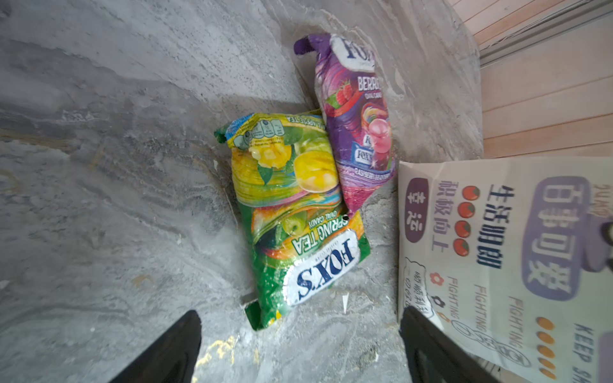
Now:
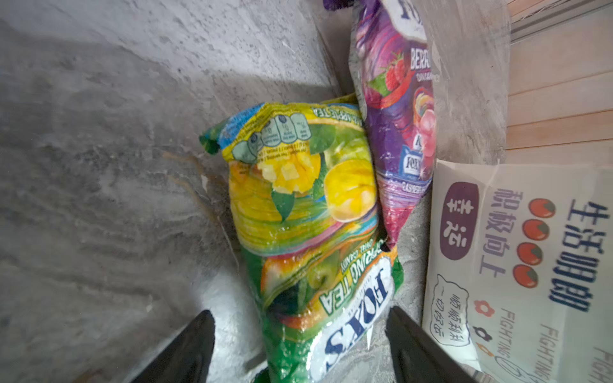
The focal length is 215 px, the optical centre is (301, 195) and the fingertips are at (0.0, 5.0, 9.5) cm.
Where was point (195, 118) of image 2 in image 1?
[210, 123]
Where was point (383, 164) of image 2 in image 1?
[339, 154]
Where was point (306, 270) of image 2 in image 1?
[281, 219]
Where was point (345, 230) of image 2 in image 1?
[311, 198]
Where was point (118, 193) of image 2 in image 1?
[164, 167]
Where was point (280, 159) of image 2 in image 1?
[263, 146]
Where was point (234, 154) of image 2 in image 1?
[234, 143]
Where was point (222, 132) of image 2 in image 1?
[227, 129]
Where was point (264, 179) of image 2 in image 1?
[253, 157]
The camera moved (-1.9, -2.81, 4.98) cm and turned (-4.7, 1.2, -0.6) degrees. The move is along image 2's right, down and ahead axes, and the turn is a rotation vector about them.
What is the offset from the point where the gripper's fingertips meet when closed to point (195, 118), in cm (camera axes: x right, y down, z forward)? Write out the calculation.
Match in image 1: (210, 123)
Lens distortion: small, but non-square pixels can throw off triangulation
Depth by eye ≈ 9.7 cm
Right of the camera ≈ -4.8 cm
Down from the camera ≈ -3.3 cm
From the fingertips = (right, down, depth) - fingertips = (-4.8, -3.3, 9.7) - (0.0, 5.0, 9.5) = (-4.8, -8.3, 0.2) cm
Would the fingertips close on that exact spot? no
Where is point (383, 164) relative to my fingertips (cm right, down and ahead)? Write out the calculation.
Match in image 1: (339, 154)
Lens distortion: small
With the camera's turn undone = (339, 154) rotated by (4.7, -1.2, 0.6) degrees = (336, 136)
Shift in x = 336 - 383 = -47 px
Pixels from centre = 336 - 301 = 35 px
Depth = (focal length × move right - pixels from centre × move ahead) / shift = (215 × (-1.9) - 35 × 4.98) / (-47) = (-408.5 - 174.3) / (-47) = -582.8 / (-47) = 12.4 cm
Right of the camera = (x - centre x) × depth / focal length = (383 - 301) × 12.4 / 215 = 4.7 cm
Down from the camera = (y - centre y) × depth / focal length = (164 - 195) × 12.4 / 215 = -1.8 cm
From the fingertips = (right, down, depth) - fingertips = (4.7, -1.8, 12.4) - (0.0, 5.0, 9.5) = (4.7, -6.8, 2.9) cm
Would the fingertips close on that exact spot? no
